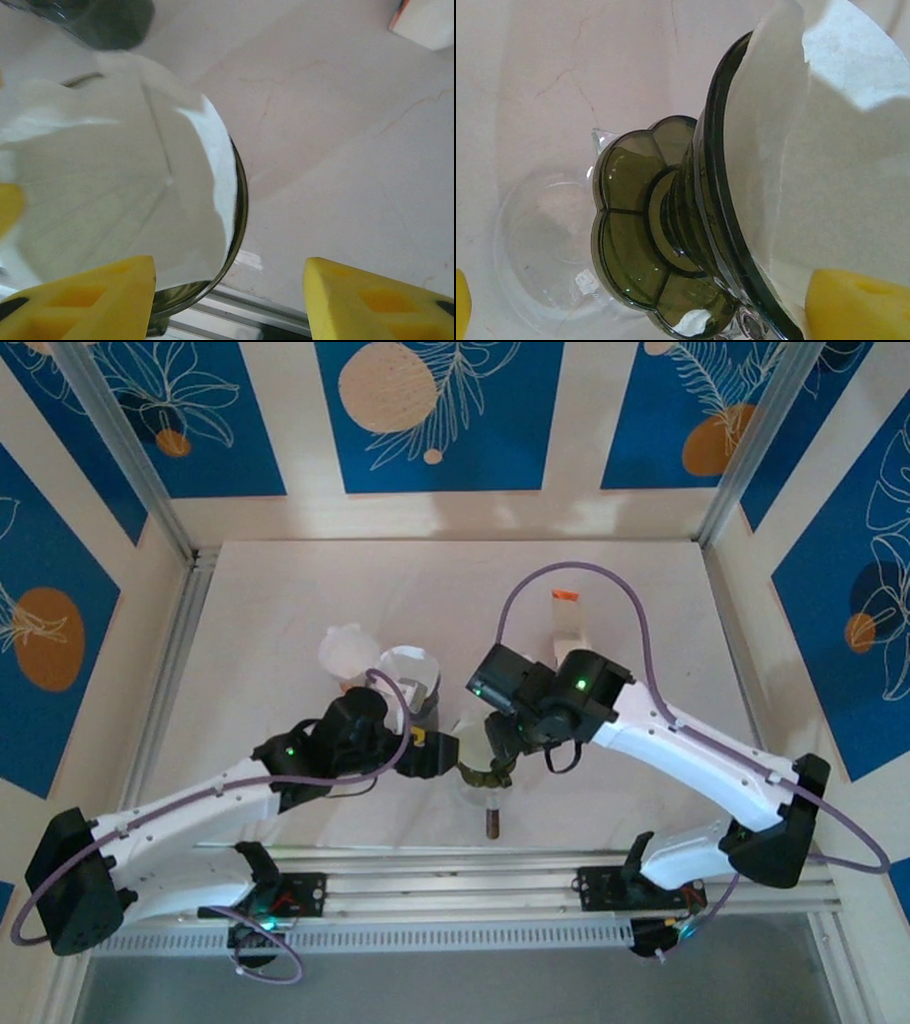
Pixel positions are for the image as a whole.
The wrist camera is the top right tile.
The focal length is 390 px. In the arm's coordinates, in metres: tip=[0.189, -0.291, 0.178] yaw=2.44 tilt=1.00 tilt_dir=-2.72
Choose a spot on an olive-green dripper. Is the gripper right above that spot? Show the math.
Olive-green dripper: at (646, 233)
Going straight down, the gripper lands at: (476, 305)
Gap right in the image ≈ 0.037 m
Gap up in the image ≈ 0.025 m
Image right, in the arm's axes = (cos(yaw), sin(yaw)) = (cos(2.44), sin(2.44)) = (-0.764, 0.645)
Image up, in the arm's axes = (-sin(yaw), cos(yaw)) = (-0.645, -0.764)
Move = gap right × image right + gap up × image up = 0.037 × (-0.764, 0.645) + 0.025 × (-0.645, -0.764) = (-0.044, 0.005) m
Target = tip + move = (0.189, -0.291) + (-0.044, 0.005) = (0.145, -0.286) m
Length of the move = √((-0.044)² + 0.005²) = 0.044 m
Lined up (within 0.02 m)? 0.044 ≥ 0.02, so no
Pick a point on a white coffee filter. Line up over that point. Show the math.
White coffee filter: at (842, 175)
Going straight down, the gripper lands at: (476, 305)
Gap right in the image ≈ 0.078 m
Gap up in the image ≈ 0.039 m
Image right, in the arm's axes = (cos(yaw), sin(yaw)) = (cos(2.44), sin(2.44)) = (-0.764, 0.645)
Image up, in the arm's axes = (-sin(yaw), cos(yaw)) = (-0.645, -0.764)
Move = gap right × image right + gap up × image up = 0.078 × (-0.764, 0.645) + 0.039 × (-0.645, -0.764) = (-0.085, 0.021) m
Target = tip + move = (0.189, -0.291) + (-0.085, 0.021) = (0.104, -0.270) m
Length of the move = √((-0.085)² + 0.021²) = 0.088 m
Lined up to begin with (within 0.02 m)? 0.088 ≥ 0.02, so no
